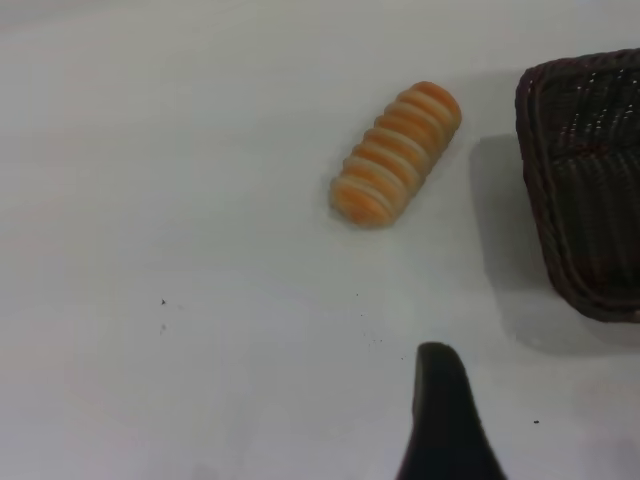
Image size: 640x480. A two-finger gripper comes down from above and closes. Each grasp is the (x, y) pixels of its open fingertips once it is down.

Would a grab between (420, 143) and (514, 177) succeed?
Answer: No

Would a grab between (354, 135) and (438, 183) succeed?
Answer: Yes

